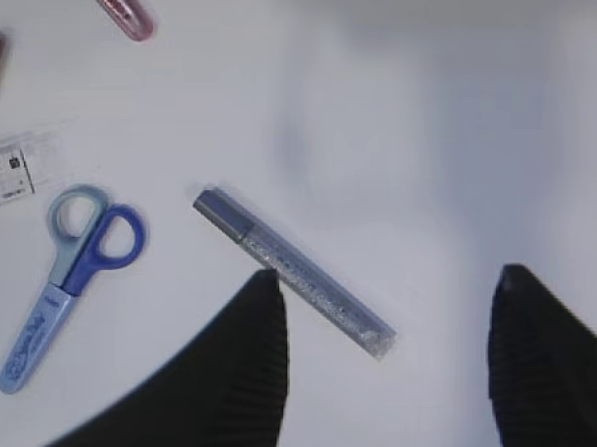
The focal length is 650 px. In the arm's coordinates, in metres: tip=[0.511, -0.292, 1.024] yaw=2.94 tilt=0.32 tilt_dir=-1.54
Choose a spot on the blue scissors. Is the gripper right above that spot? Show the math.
Blue scissors: pixel (79, 260)
Where the gripper would land: (408, 148)
Offset right in the picture ≈ -0.179 m
Offset up in the picture ≈ -0.061 m
Picture right, in the arm's axes = (cos(yaw), sin(yaw)) = (cos(2.94), sin(2.94)) = (-0.980, 0.200)
Picture up, in the arm's axes = (-sin(yaw), cos(yaw)) = (-0.200, -0.980)
Move = offset right * picture right + offset up * picture up = -0.179 * (-0.980, 0.200) + (-0.061) * (-0.200, -0.980) = (0.188, 0.024) m
Goal = tip + move = (0.511, -0.292) + (0.188, 0.024) = (0.699, -0.268) m
Length of the move = sqrt(0.188^2 + 0.024^2) = 0.190 m
Lined up (within 0.02 m)? 0.190 >= 0.02, so no
